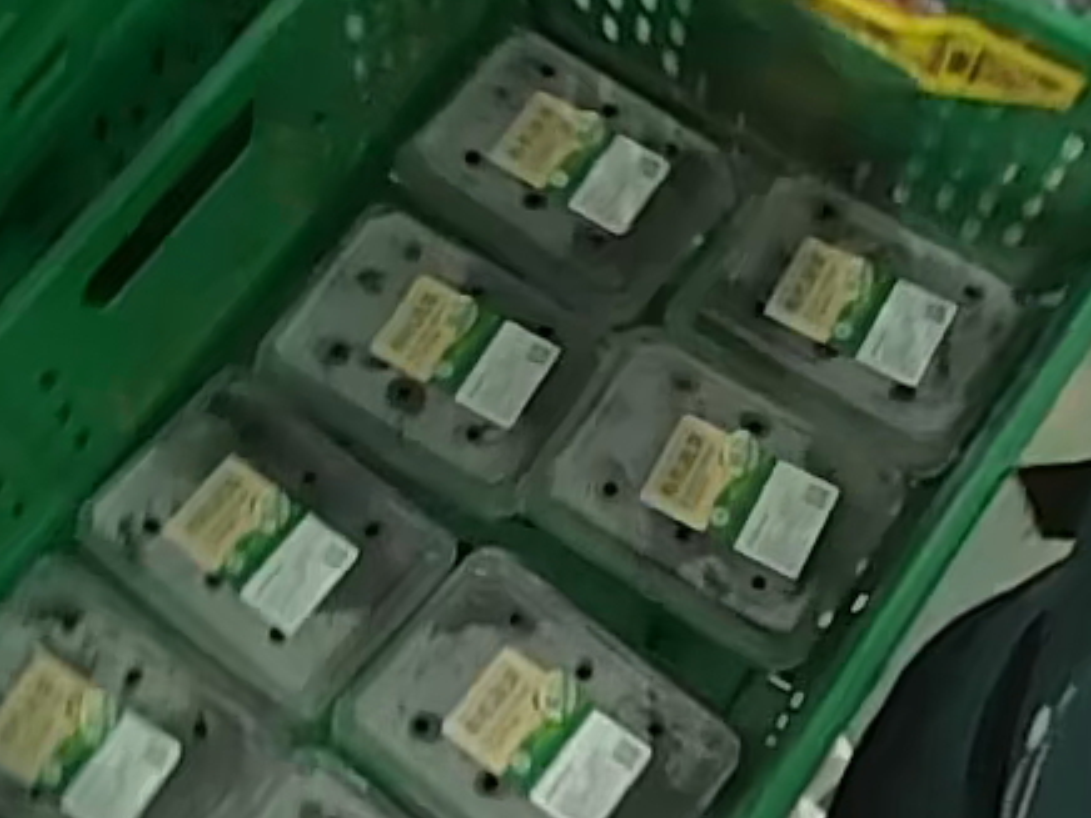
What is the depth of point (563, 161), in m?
0.788
